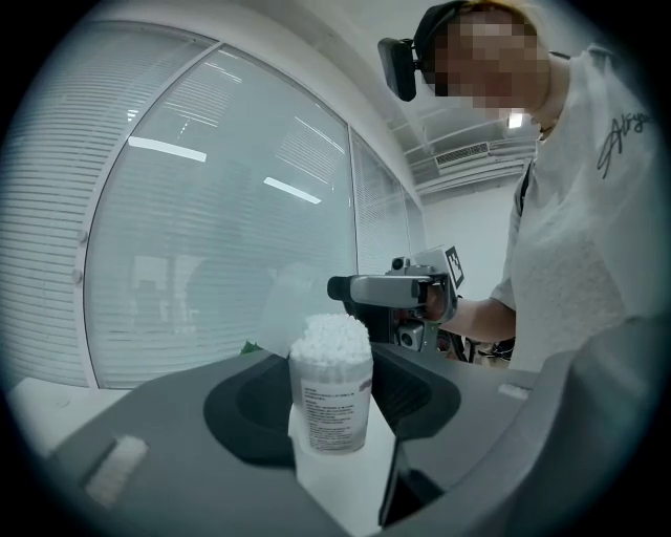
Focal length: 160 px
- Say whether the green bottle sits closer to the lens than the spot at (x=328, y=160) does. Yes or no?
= Green bottle not found
- Does this frame include the container? Yes or no?
= Yes
